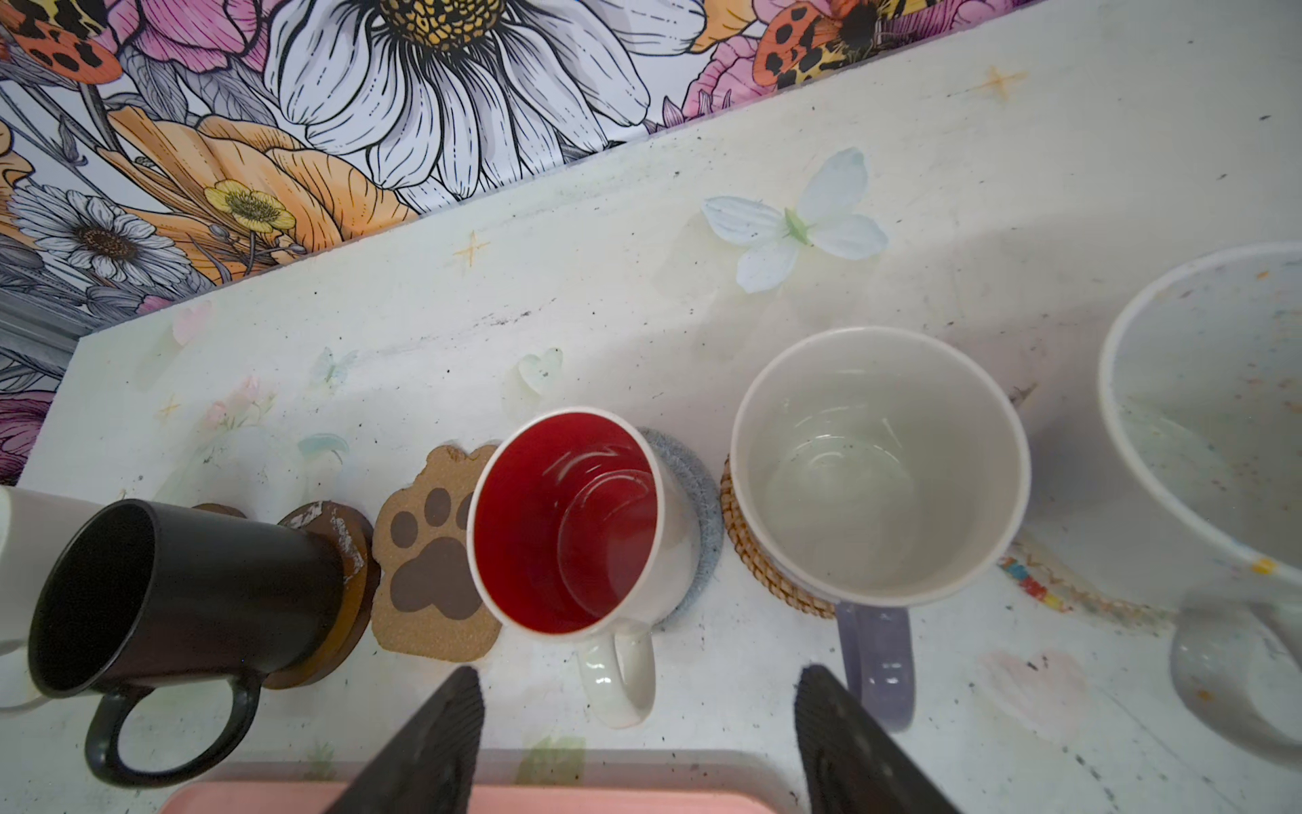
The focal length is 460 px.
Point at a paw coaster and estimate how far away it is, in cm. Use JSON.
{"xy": [429, 564], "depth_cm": 28.0}
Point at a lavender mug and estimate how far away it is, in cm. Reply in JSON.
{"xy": [880, 465], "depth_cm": 21.7}
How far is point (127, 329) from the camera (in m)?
0.489
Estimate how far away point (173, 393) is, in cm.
42.6
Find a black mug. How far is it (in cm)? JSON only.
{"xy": [184, 599], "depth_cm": 20.8}
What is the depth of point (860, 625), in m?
0.142
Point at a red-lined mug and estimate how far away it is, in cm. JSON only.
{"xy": [570, 521], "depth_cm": 25.3}
